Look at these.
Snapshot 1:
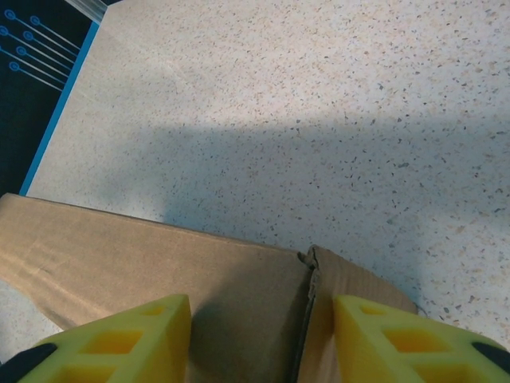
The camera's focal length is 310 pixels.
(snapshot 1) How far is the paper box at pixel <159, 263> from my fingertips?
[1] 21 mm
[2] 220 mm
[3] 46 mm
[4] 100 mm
[3]
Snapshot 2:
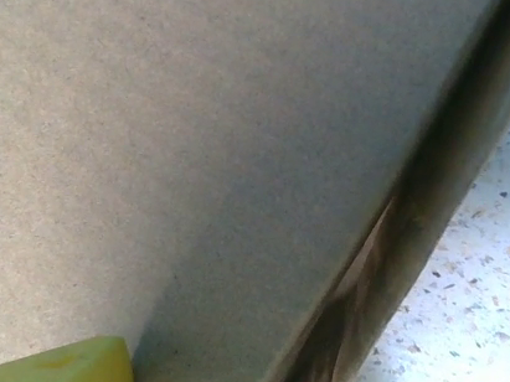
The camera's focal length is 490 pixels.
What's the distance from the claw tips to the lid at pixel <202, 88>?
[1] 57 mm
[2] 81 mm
[1]
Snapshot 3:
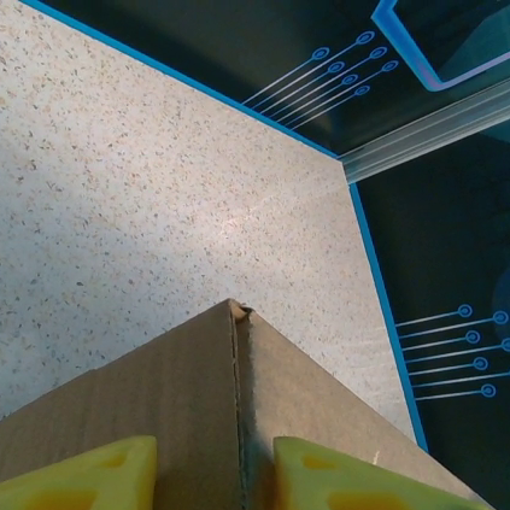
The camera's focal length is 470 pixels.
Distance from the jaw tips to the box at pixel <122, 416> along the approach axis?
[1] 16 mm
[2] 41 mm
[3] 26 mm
[1]
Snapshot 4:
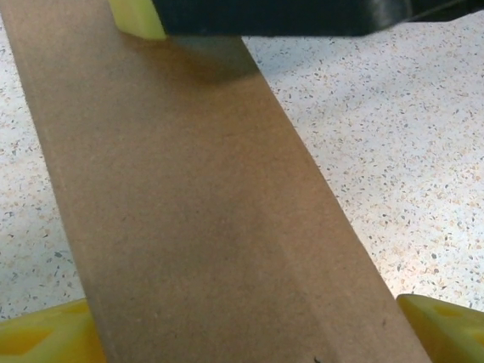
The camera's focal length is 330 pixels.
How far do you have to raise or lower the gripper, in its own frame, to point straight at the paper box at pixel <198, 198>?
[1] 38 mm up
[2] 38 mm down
[1]
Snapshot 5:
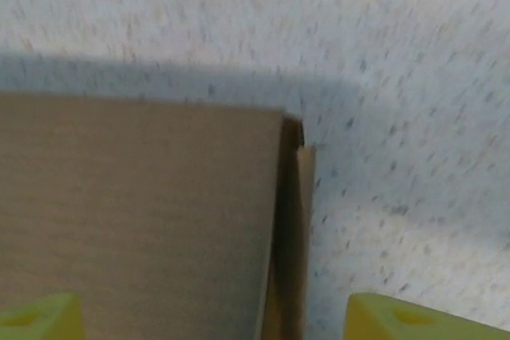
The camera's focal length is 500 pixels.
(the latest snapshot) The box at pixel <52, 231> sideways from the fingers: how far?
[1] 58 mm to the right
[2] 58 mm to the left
[2]
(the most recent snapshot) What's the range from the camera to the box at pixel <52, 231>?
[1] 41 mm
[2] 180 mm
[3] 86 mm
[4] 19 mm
[2]
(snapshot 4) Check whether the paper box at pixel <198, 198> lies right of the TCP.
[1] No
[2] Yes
[1]
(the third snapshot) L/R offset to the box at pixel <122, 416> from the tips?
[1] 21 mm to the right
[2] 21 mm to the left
[2]
